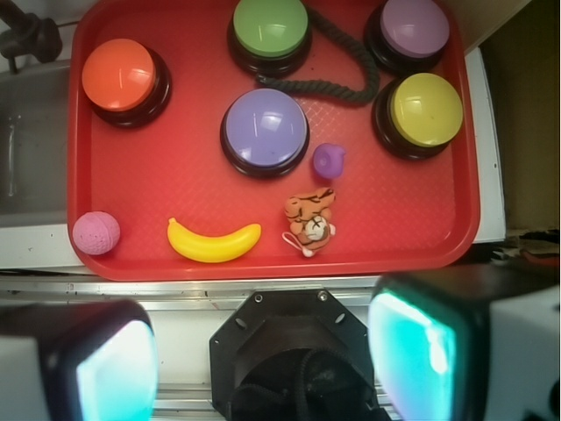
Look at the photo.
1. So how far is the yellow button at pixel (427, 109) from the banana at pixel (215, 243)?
Roughly 24.5 cm in a straight line.
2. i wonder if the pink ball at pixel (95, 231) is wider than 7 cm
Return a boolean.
False
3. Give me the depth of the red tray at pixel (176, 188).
29.9 cm from the camera.
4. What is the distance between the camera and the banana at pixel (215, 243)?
Approximately 27.7 cm.
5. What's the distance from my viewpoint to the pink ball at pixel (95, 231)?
The depth is 26.6 cm.
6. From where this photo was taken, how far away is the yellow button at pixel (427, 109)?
Roughly 27.5 cm.
